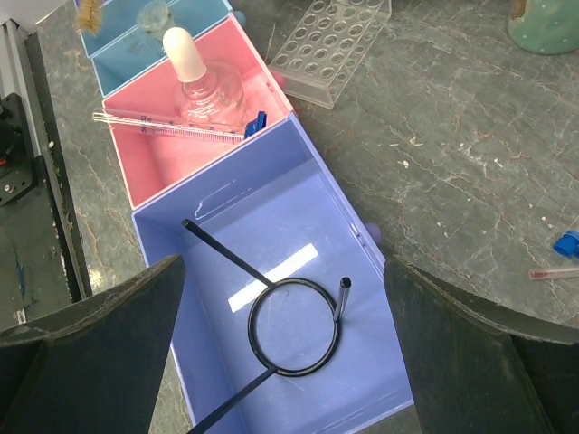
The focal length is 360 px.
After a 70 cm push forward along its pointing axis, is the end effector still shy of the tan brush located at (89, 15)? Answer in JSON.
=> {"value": false}
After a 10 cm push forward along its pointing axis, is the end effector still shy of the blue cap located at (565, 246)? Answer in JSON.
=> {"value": false}
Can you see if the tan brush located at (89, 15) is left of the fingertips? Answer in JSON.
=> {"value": true}
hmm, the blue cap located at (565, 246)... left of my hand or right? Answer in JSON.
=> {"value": "right"}
